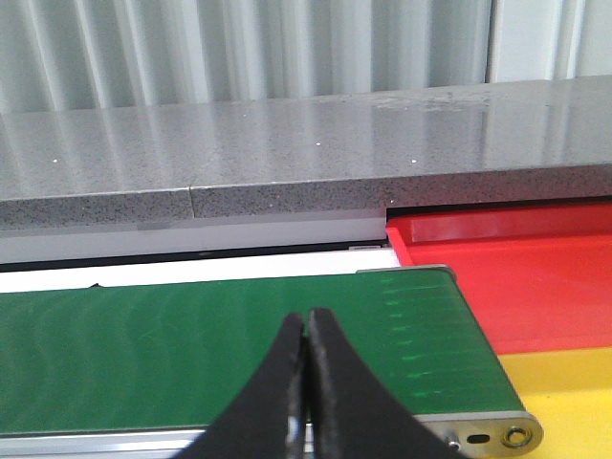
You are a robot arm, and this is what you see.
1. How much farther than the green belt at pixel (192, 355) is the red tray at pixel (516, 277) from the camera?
187 mm
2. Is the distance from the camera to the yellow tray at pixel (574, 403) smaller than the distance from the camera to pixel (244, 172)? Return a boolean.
true
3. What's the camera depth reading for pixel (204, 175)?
568 mm
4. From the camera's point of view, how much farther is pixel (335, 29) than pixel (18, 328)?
719 mm
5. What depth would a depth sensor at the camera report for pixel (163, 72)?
1106 mm
